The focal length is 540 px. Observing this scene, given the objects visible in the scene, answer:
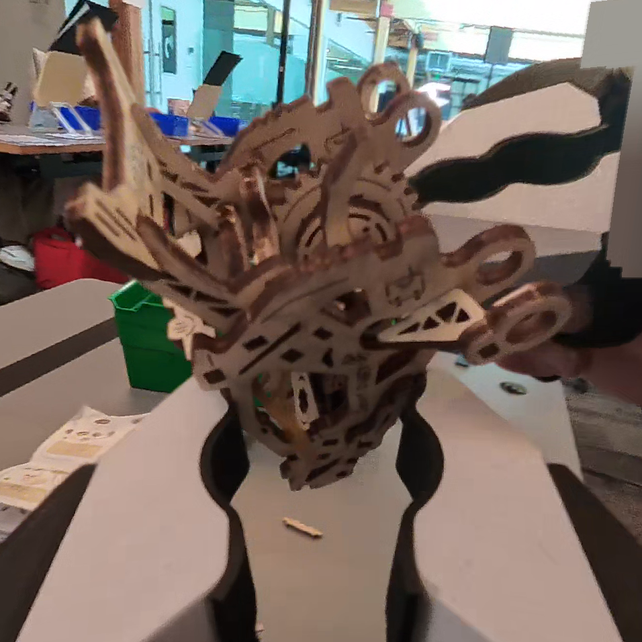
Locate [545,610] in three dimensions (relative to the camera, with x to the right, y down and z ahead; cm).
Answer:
(2.8, 3.7, 6.3)

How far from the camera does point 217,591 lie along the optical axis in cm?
6.5

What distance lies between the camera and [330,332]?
0.10m

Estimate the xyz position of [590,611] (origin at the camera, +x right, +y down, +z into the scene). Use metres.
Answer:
(0.034, 0.037, 0.063)

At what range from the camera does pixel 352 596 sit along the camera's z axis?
340mm

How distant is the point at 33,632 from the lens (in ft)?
0.20

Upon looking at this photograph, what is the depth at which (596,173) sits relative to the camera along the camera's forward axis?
0.15m

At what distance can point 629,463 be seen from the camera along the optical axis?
72.74 inches

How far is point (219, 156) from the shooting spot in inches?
150.59

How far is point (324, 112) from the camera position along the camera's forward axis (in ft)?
0.37

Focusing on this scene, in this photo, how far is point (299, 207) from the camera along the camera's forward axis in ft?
0.34
